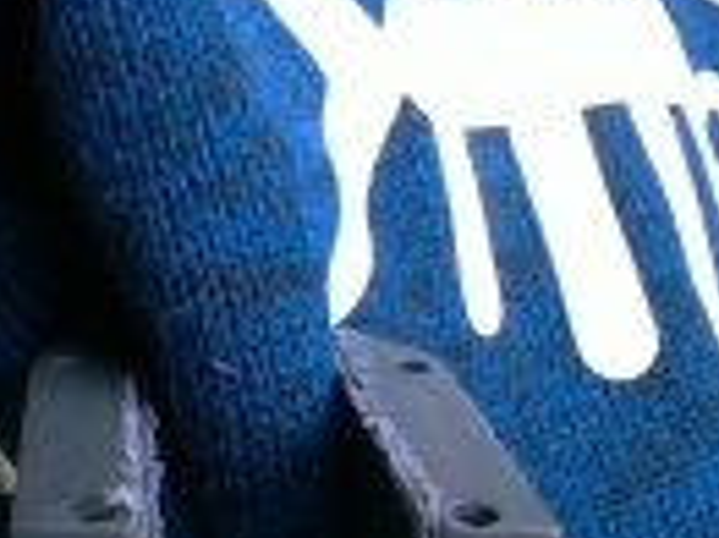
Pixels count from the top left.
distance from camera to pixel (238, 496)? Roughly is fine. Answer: Close to 91 millimetres.
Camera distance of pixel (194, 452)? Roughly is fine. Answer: I'd say 91 millimetres.
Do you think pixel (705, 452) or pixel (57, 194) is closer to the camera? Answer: Pretty sure it's pixel (57, 194).
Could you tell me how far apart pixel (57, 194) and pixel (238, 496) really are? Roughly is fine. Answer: They're about 34 millimetres apart.
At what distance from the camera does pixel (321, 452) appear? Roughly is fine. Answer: 94 millimetres, roughly.
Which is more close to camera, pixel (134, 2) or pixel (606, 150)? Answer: Pixel (134, 2) is nearer.
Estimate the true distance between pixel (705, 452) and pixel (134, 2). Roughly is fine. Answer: Roughly 105 millimetres in a straight line.
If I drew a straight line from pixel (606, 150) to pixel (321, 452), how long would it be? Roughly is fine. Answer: Roughly 87 millimetres.
